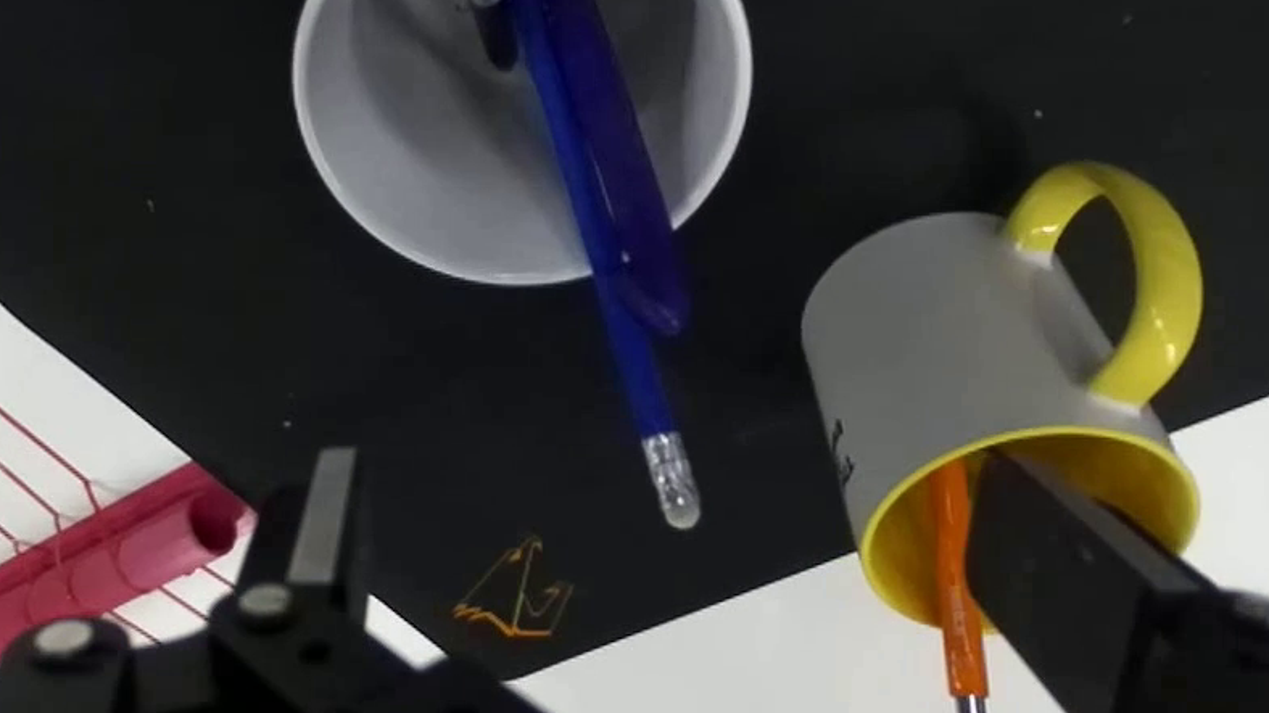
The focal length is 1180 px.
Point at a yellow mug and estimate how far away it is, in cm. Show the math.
Pixel: (957, 361)
Edges: (833, 454), (1196, 334)
Size in pixels = sqrt((1196 - 833)^2 + (454 - 334)^2) = 382 px
Actual size: about 8.9 cm
Depth = focal length * actual size / size in pixels = 1180 * 8.9 / 382 = 27.5 cm
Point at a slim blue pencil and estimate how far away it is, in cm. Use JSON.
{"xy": [603, 243], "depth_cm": 22.2}
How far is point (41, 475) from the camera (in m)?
0.462
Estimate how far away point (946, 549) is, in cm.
31.4
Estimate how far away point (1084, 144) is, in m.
0.328
